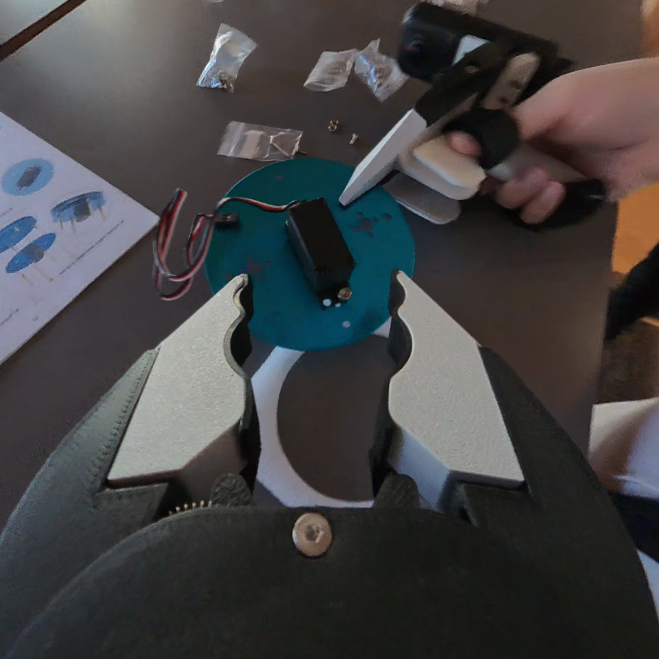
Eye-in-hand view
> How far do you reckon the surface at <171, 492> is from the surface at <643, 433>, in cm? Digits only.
26.6
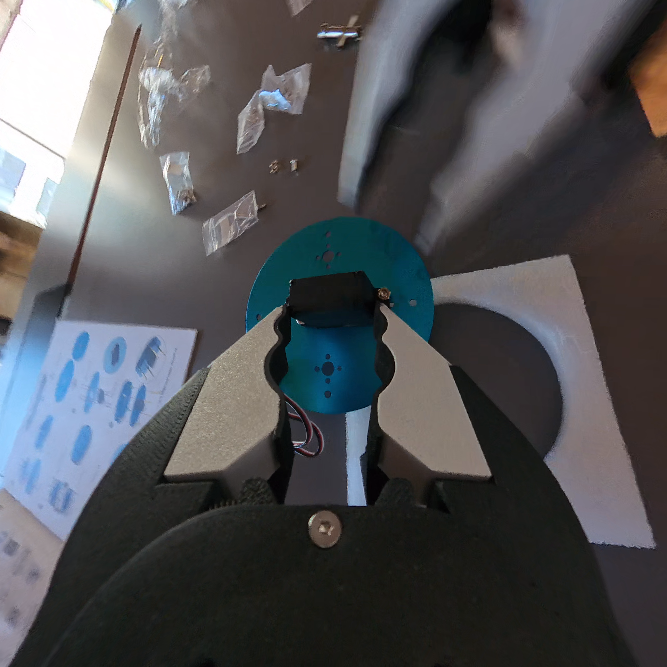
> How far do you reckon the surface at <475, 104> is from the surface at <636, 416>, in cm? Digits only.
19.8
